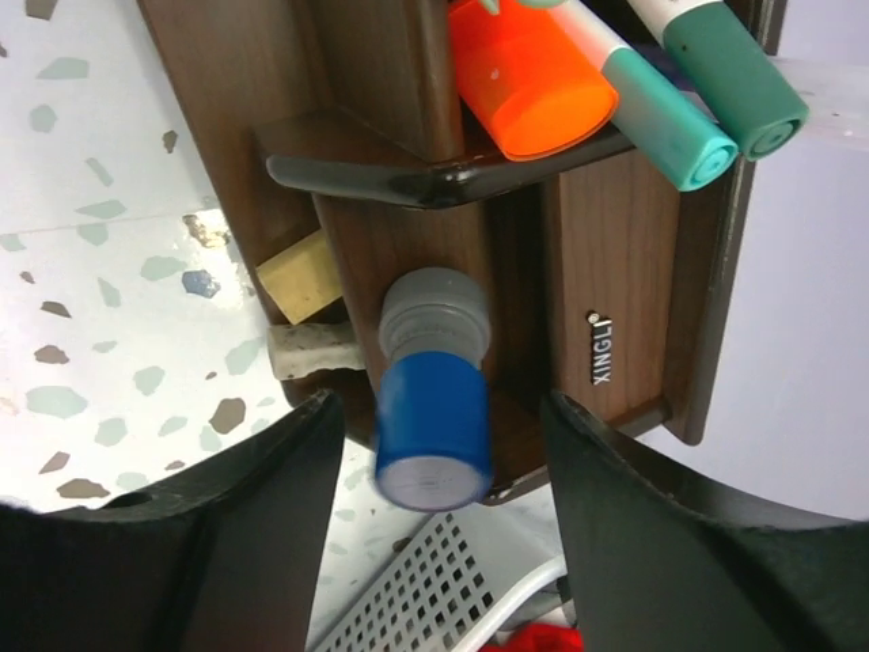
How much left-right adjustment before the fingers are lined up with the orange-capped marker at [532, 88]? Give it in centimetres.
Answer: Right by 1.7 centimetres.
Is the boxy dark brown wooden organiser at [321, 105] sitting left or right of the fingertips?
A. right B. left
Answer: B
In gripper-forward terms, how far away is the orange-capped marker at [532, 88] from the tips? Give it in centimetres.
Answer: 1.5 centimetres.
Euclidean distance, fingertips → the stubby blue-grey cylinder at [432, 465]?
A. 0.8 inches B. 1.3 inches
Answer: B
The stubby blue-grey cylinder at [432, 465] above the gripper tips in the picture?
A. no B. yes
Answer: A
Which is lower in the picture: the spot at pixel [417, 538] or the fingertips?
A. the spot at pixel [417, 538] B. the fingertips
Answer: A
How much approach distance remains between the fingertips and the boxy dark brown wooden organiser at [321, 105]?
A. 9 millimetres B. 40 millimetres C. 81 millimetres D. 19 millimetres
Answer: C
